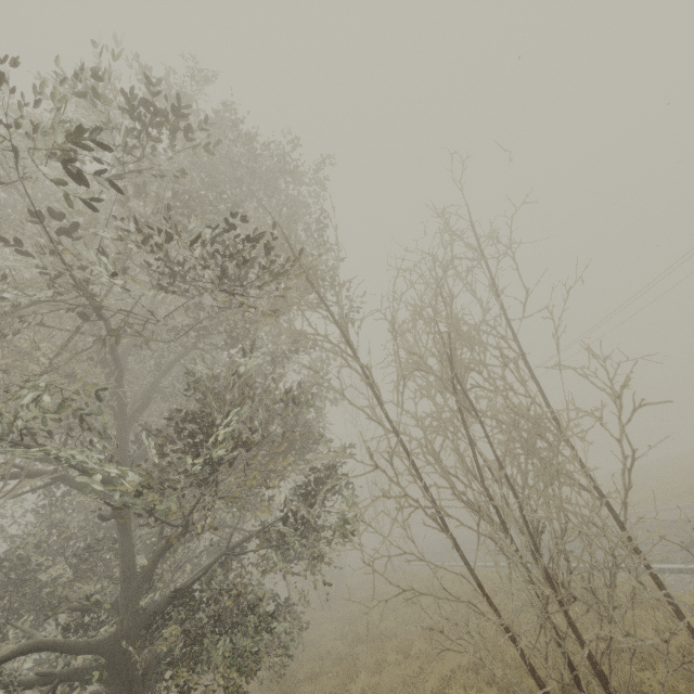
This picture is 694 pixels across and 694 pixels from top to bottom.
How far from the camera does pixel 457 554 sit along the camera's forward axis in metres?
23.4

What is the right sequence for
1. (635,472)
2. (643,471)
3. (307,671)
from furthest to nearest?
1. (635,472)
2. (643,471)
3. (307,671)

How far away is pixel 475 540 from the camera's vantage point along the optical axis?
1028 inches

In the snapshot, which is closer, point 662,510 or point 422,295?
point 422,295

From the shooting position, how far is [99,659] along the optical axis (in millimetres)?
7535

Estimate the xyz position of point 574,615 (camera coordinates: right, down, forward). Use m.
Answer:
(5.97, 7.06, 9.12)

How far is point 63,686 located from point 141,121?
1163 centimetres

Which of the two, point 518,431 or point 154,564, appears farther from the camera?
point 154,564

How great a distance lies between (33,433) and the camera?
5.74 m

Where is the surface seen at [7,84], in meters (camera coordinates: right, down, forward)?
(-3.70, -2.86, 3.77)

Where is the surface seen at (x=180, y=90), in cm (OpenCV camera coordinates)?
(-446, -687, 930)

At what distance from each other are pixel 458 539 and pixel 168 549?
1146 inches

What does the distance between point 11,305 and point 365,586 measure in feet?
85.8

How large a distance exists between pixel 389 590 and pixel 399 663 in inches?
428

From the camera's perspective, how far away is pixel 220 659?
6.88m

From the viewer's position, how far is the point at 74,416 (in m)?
4.82

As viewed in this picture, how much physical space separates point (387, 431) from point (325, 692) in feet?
31.1

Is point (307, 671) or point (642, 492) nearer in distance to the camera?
point (307, 671)

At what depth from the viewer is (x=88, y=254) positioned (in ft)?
14.2

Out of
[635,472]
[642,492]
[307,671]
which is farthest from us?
[635,472]

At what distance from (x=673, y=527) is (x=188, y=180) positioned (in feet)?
66.5

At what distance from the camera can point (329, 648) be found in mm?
13297
